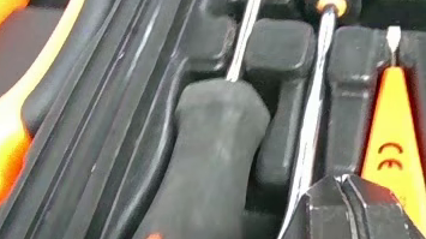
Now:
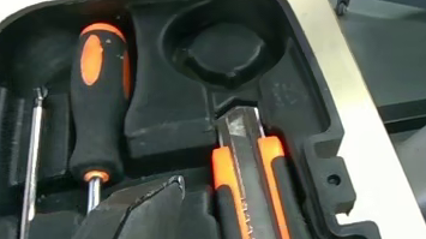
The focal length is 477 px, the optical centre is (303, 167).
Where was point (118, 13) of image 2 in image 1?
out of view
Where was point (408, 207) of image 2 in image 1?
out of view
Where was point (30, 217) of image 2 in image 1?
[253, 22]
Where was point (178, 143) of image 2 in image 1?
out of view
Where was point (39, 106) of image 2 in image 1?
out of view
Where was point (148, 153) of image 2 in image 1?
out of view
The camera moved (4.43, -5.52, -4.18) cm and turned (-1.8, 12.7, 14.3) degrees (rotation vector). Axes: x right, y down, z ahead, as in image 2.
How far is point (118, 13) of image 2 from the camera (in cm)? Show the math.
In image 1: out of view, so can't triangulate
Depth ≈ 22.9 cm
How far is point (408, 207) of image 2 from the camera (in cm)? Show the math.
In image 1: out of view, so can't triangulate
Depth ≈ 19.9 cm
